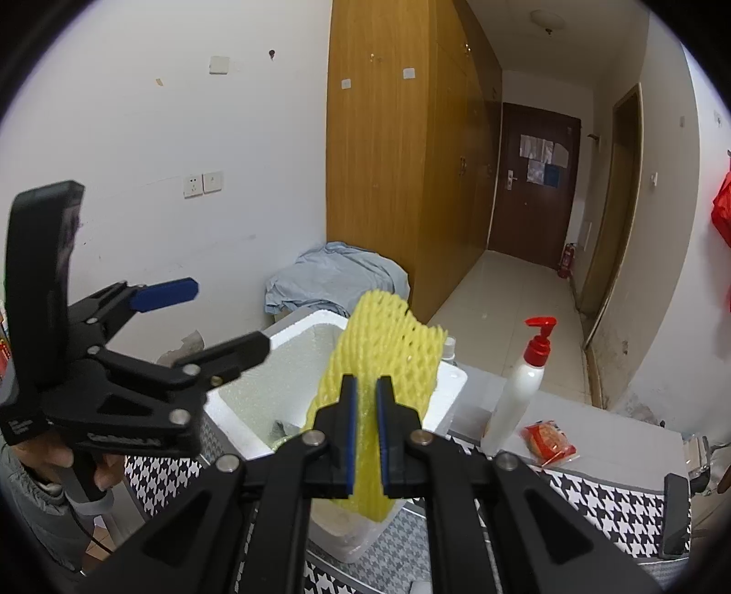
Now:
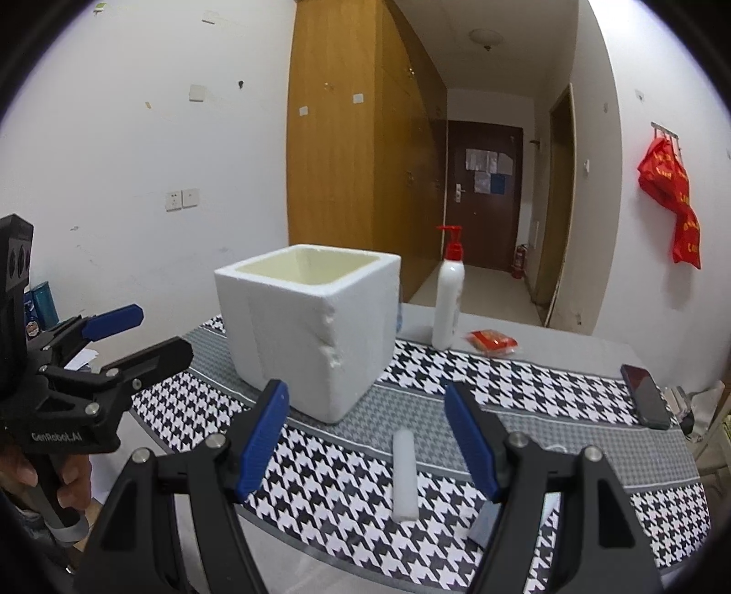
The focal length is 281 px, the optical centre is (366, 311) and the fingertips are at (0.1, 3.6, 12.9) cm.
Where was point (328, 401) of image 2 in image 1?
[343, 536]
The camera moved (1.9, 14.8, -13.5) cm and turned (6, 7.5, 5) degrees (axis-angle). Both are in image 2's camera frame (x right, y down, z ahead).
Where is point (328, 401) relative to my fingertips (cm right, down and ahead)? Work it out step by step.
In image 1: (343, 536)
Lens distortion: too large to triangulate
Estimated depth ≈ 28.6 cm
Right of the camera ≈ -4.0 cm
Down from the camera ≈ 9.6 cm
From the fingertips = (right, down, depth) − fingertips = (-4.0, 9.6, 28.6) − (0.1, 3.6, 12.9) = (-4.1, 6.0, 15.7) cm
Between the fingers? no
